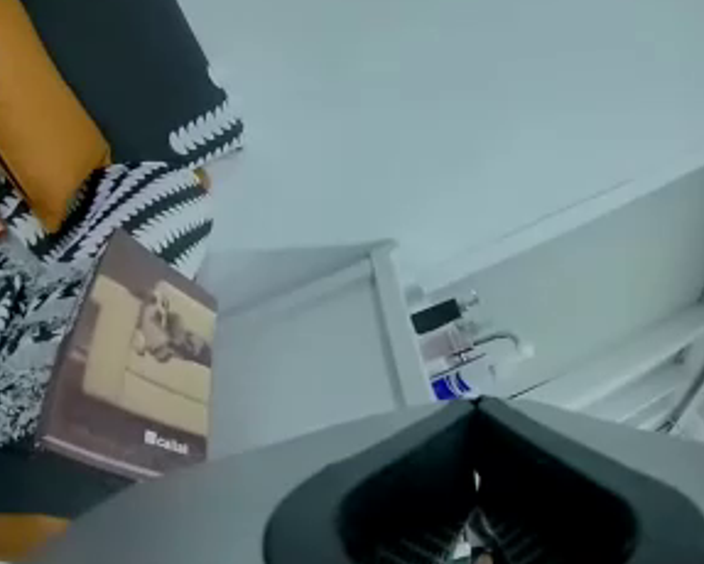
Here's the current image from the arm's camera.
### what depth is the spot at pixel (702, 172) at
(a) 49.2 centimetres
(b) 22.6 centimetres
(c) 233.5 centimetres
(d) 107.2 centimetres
d

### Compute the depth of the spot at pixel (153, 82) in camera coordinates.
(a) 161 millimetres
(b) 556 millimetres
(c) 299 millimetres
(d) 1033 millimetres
b

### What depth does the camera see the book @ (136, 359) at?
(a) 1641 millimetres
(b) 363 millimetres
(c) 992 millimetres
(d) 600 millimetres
b

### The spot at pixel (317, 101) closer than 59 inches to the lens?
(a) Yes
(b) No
a

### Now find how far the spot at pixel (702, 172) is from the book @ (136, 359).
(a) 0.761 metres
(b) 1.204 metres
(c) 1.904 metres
c

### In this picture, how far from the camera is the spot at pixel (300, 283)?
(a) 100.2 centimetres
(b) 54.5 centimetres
a

